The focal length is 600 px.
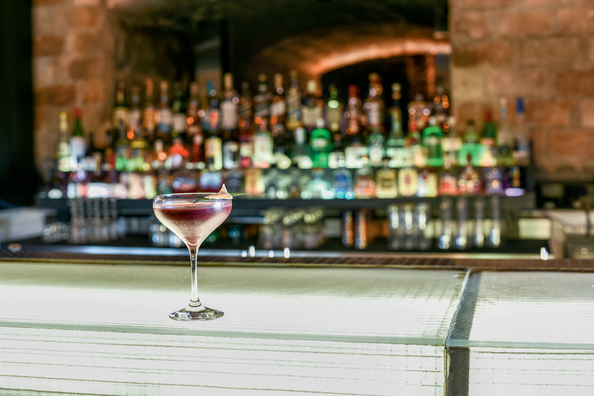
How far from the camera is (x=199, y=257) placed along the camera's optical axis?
126 centimetres

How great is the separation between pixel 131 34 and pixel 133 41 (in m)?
0.04

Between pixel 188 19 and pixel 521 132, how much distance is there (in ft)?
6.49

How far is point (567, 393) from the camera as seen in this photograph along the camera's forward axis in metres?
0.59

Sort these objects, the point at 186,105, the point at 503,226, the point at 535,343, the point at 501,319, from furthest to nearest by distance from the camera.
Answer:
the point at 186,105, the point at 503,226, the point at 501,319, the point at 535,343

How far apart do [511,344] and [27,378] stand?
53cm

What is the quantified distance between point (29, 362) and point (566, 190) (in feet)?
8.64

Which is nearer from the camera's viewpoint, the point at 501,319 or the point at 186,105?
the point at 501,319

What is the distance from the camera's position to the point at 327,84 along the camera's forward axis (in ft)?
11.8

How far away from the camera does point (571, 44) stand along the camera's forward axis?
2867mm

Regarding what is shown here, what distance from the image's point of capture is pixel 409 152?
9.59ft

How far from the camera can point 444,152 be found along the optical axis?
2881mm

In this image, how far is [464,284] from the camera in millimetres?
883

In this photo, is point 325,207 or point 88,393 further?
point 325,207

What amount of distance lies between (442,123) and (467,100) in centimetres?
16

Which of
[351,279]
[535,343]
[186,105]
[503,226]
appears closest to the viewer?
[535,343]

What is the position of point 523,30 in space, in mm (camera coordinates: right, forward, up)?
(1101, 2918, 816)

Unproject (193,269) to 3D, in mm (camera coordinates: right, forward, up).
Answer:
(-130, 749, -90)

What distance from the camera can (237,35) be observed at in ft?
11.6

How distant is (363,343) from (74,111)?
3249 mm

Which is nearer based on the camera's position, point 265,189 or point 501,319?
point 501,319

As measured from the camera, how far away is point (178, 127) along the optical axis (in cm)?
322

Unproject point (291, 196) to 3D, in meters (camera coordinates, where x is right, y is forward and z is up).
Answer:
(-0.02, 2.91, 0.01)
